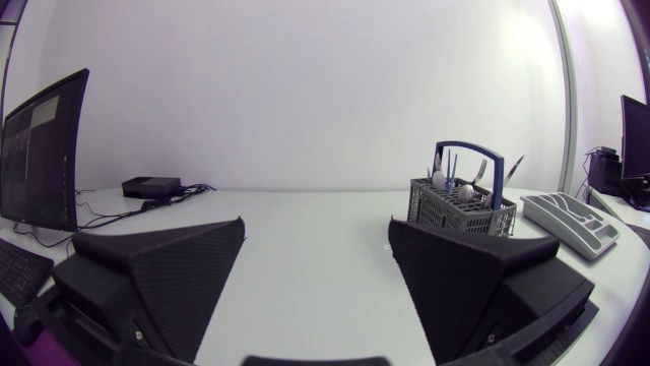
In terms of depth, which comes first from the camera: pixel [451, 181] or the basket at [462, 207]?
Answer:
basket at [462, 207]
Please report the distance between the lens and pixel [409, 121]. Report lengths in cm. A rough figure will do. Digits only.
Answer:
77
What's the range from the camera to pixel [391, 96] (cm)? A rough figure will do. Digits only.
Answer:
75
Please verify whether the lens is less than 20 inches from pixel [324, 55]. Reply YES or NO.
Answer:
NO.
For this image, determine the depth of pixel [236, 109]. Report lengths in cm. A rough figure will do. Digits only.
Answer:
76
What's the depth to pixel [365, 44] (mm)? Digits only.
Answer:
710
